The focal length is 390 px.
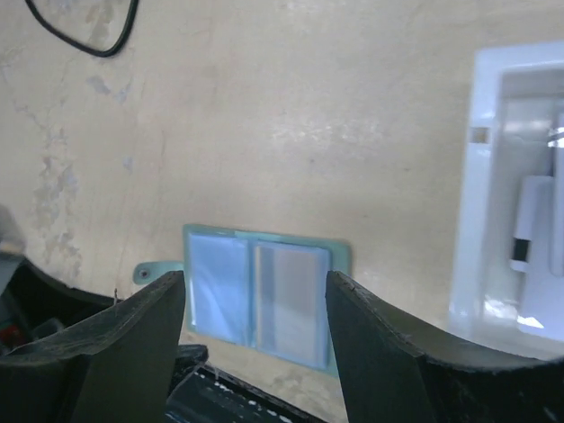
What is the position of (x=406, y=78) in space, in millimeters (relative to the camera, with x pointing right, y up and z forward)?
(79, 85, 255)

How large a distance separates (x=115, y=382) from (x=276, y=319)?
0.253 metres

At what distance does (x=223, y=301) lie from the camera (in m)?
0.341

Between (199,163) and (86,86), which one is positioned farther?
(86,86)

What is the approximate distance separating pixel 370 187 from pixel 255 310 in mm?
141

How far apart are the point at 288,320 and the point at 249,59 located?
211mm

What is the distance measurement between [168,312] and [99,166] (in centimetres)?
35.4

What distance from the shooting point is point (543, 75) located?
6.49 inches

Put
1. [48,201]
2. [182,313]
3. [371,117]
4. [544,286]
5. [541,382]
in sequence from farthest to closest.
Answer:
1. [48,201]
2. [371,117]
3. [544,286]
4. [182,313]
5. [541,382]

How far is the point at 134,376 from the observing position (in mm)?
87

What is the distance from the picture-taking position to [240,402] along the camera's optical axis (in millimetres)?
352

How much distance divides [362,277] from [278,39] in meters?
0.188

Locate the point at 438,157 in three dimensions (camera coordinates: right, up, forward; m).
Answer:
(0.097, 0.034, 0.250)

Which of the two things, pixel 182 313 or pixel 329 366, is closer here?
pixel 182 313

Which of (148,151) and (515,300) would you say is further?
(148,151)

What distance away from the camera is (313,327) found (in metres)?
0.305

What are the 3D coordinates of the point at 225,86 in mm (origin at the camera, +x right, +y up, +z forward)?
(-48, 104, 325)

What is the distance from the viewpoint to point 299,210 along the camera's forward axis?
0.992 feet

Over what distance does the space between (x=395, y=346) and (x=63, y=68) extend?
48.9 centimetres

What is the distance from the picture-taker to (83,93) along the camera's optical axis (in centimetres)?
42.0

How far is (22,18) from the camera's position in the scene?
0.465 meters

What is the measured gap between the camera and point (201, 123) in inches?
13.45

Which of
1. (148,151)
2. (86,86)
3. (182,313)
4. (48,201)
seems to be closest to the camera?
(182,313)
